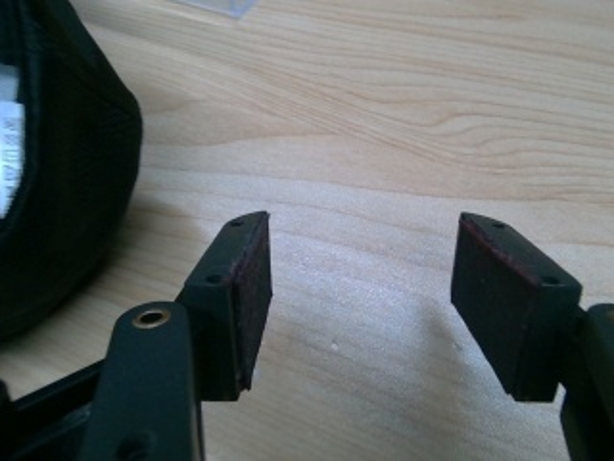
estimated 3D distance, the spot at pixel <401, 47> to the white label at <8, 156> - 14.9 centimeters
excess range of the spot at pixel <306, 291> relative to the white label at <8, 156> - 2.3 centimeters
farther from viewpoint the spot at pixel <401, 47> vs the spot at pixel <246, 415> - the spot at pixel <401, 47>
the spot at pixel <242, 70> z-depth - 17.8 centimeters
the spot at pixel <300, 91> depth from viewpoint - 16.9 centimeters
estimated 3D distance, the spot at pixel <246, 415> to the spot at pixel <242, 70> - 13.6 centimeters
